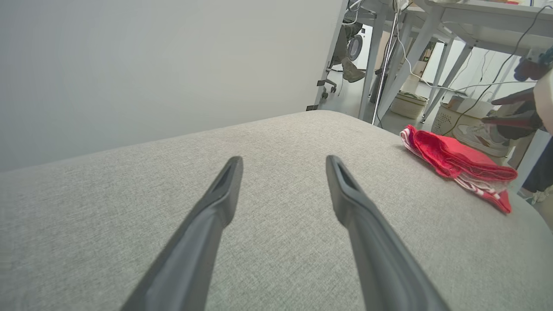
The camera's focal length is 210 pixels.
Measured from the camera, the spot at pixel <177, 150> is 27 centimeters away.
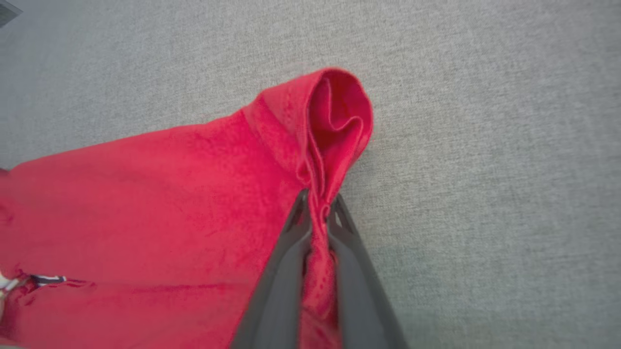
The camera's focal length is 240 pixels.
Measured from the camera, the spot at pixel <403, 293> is 11 centimeters away.
